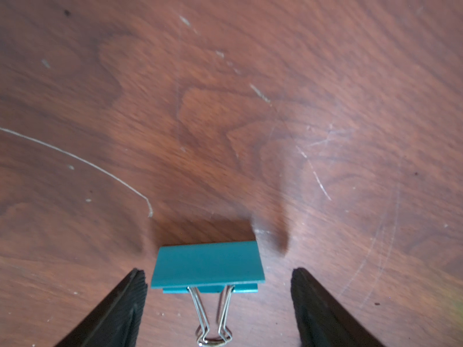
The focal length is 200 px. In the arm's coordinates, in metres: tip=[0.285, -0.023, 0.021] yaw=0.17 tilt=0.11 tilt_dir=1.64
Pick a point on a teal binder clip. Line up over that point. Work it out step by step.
Teal binder clip: pixel (210, 268)
Going straight down, the gripper lands at: (221, 260)
Error right in the image ≈ -0.006 m
Error up in the image ≈ 0.009 m, ignoring height (the point only appears below the landing spot because of the viewpoint)
Image right, in the arm's axes = (cos(yaw), sin(yaw)) = (cos(0.17), sin(0.17)) = (0.986, 0.169)
Image up, in the arm's axes = (-sin(yaw), cos(yaw)) = (-0.169, 0.986)
Move = error right * image right + error up * image up = -0.006 * (0.986, 0.169) + 0.009 * (-0.169, 0.986) = (-0.007, 0.008) m
Target = tip + move = (0.285, -0.023) + (-0.007, 0.008) = (0.278, -0.015) m
Length of the move = sqrt((-0.007)^2 + 0.008^2) = 0.011 m
Lined up to begin with (within 0.02 m)? 0.011 < 0.02, so yes
